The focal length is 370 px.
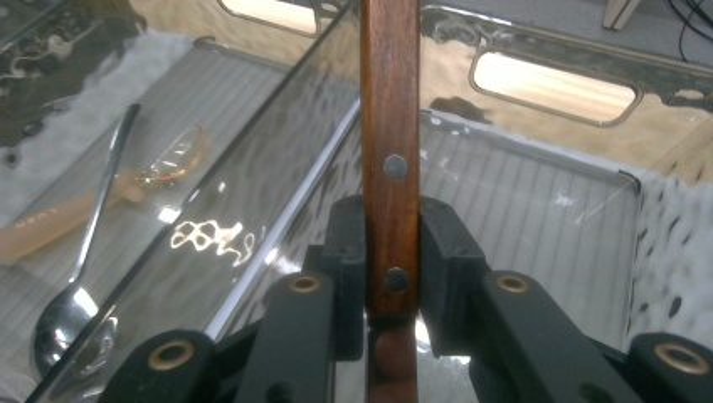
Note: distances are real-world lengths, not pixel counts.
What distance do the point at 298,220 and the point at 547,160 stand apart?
16.0 cm

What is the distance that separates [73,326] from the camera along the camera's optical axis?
0.607 feet

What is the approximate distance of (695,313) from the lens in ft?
0.47

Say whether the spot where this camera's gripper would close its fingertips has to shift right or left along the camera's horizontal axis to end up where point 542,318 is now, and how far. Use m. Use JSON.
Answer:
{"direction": "right", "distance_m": 0.022}

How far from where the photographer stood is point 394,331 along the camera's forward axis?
88mm

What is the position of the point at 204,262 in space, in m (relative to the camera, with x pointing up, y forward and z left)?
(-0.027, 0.162, 0.067)

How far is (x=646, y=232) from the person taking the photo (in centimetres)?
19.5

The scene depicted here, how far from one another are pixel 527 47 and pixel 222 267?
0.19 m

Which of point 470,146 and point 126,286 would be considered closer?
point 126,286

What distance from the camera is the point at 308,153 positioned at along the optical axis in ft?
0.72

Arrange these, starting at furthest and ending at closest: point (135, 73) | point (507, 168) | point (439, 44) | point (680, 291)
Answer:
point (135, 73), point (507, 168), point (439, 44), point (680, 291)

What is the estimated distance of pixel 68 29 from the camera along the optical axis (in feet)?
0.69

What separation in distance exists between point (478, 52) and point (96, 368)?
22.4cm

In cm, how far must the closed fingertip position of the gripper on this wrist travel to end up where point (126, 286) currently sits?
9.1

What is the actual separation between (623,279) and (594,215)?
1.51 inches

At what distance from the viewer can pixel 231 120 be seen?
0.26 m

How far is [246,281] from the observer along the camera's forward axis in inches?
7.90

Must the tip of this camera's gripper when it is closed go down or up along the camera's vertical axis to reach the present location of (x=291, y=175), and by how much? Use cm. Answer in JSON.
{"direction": "up", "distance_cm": 2.2}

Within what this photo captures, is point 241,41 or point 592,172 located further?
point 241,41

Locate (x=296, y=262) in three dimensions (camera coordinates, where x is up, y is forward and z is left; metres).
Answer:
(-0.034, 0.205, 0.033)

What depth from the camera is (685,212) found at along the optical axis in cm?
17.0

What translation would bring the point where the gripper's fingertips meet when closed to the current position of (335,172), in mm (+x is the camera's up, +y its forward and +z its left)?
(25, 121, 22)

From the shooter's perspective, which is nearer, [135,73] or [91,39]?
[91,39]

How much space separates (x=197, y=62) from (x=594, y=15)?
1.57 metres

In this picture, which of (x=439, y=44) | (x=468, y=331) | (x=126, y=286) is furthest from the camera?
(x=439, y=44)

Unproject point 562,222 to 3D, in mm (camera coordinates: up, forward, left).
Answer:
(-12, 211, -119)
